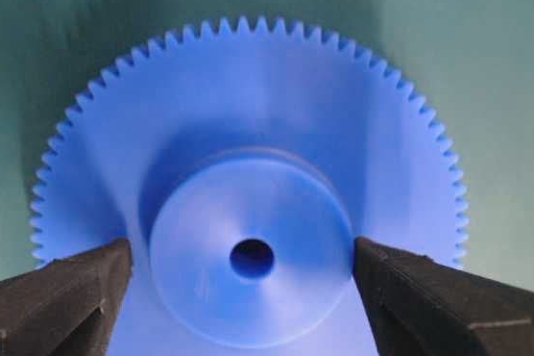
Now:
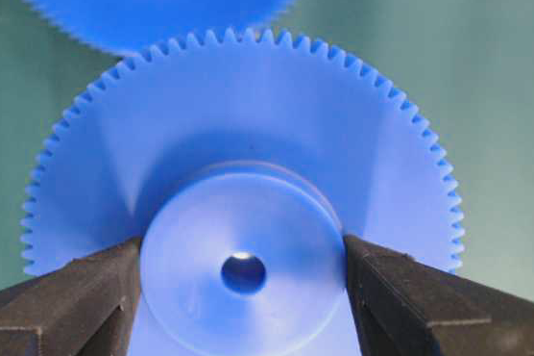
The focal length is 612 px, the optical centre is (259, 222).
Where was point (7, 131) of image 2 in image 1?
out of view
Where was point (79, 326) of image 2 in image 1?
on the gripper
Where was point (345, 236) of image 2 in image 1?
moved
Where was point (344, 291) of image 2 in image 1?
moved
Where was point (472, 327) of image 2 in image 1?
on the gripper
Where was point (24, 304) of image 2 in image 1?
on the gripper
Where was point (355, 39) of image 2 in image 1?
out of view
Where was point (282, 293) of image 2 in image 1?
moved
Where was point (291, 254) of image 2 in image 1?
moved
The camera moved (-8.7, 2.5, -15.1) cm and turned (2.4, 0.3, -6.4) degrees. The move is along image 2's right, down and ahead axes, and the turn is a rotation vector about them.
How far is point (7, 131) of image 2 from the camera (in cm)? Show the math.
Same point in image 1: out of view, so can't triangulate
Estimated depth ≈ 33.3 cm
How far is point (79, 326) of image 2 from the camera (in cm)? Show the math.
Same point in image 1: it moves with the camera, so can't triangulate
Estimated depth ≈ 11.7 cm
